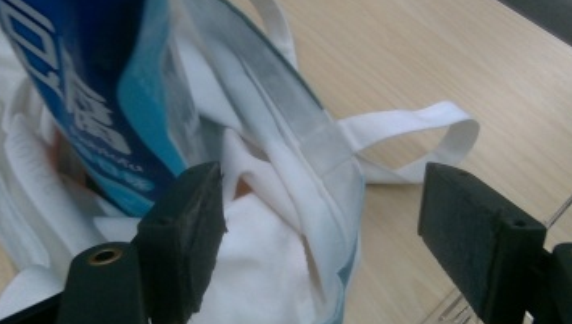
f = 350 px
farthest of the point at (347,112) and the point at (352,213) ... point at (347,112)
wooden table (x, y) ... (432,41)
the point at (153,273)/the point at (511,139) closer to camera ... point at (153,273)
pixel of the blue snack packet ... (86,81)
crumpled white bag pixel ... (271,289)
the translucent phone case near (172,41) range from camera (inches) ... Translucent phone case not visible.
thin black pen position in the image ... Thin black pen not found.
